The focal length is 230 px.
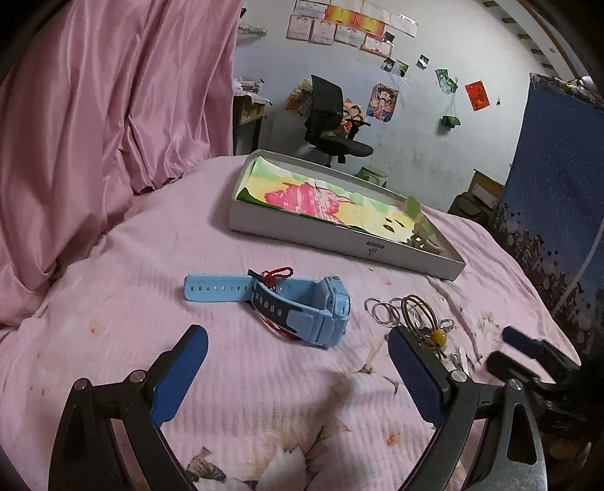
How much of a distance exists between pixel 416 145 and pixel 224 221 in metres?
2.400

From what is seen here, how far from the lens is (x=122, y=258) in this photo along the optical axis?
160 millimetres

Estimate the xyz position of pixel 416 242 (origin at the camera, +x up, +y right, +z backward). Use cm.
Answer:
(3.0, 17.0, -30.4)

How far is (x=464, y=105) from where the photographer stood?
1.567m

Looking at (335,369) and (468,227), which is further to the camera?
(468,227)

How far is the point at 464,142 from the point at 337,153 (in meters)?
1.669

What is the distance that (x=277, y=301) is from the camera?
5.64 inches

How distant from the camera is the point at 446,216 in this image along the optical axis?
0.586m

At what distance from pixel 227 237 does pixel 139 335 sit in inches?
5.41

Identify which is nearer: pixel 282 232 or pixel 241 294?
pixel 241 294

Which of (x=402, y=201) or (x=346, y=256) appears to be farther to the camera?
(x=402, y=201)

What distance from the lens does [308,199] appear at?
359mm

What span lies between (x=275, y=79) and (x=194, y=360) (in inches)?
86.96

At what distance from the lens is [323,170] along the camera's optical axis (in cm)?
44.5

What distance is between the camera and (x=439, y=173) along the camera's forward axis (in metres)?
2.087

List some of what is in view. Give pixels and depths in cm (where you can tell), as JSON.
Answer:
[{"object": "light blue watch", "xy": [302, 306], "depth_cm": 13.6}, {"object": "blue cloth", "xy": [559, 170]}, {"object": "office chair", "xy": [332, 121], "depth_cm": 155.7}, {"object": "pink curtain", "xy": [94, 113]}, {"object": "tray", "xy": [340, 242], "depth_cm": 25.1}, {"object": "yellow bead", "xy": [438, 338], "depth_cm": 18.3}]

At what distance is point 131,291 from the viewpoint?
13.6 centimetres

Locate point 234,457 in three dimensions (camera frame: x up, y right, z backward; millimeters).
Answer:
(-87, -28, -73)
